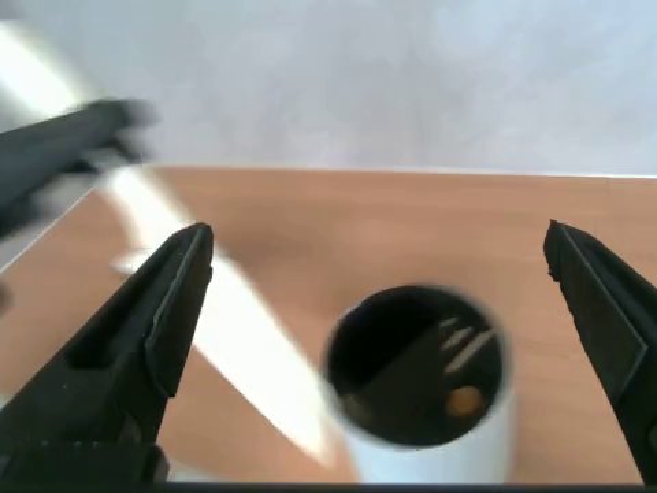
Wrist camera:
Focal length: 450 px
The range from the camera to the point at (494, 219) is 29.2 in.
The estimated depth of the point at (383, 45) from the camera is 27.0 in.
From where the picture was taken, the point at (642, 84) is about 22.8 in away.
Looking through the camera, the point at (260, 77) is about 32.4 in away.
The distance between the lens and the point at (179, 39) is 32.8 in.
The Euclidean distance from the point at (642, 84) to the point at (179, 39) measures 30.0 in.
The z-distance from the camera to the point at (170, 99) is 37.7 in.
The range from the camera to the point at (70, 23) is 36.2 in.
